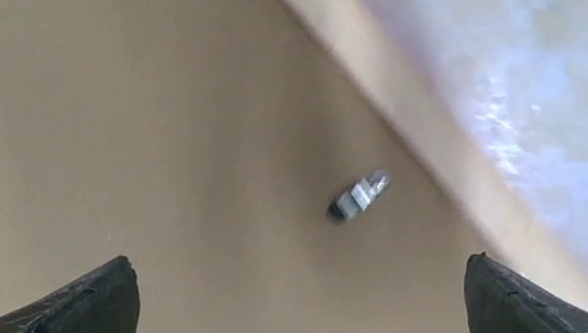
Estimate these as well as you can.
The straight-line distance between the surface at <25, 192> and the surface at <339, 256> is 11.5 centimetres.
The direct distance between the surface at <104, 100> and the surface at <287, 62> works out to 6.4 centimetres.
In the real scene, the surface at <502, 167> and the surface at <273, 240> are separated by 8.1 centimetres, point to point.
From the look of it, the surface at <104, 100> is 20.3 centimetres from the camera.
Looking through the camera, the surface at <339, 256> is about 20.2 centimetres away.
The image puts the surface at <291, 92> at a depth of 19.5 centimetres.
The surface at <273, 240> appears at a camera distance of 20.4 centimetres.
